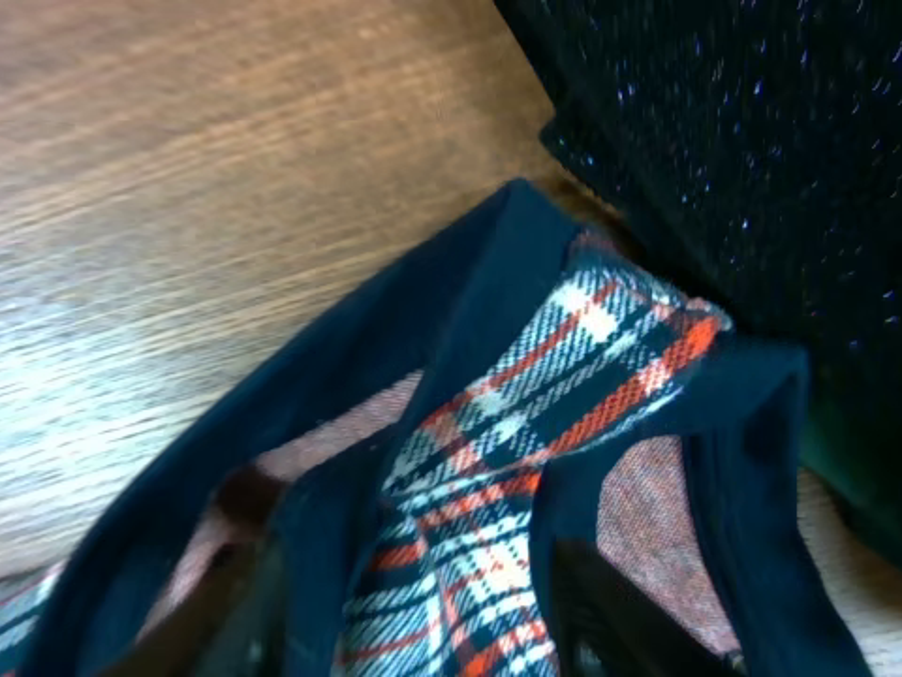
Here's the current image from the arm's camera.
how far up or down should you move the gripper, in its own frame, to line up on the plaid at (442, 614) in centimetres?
5.9 down
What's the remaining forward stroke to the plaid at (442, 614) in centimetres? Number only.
4.1
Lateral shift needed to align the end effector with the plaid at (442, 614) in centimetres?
0.3 right
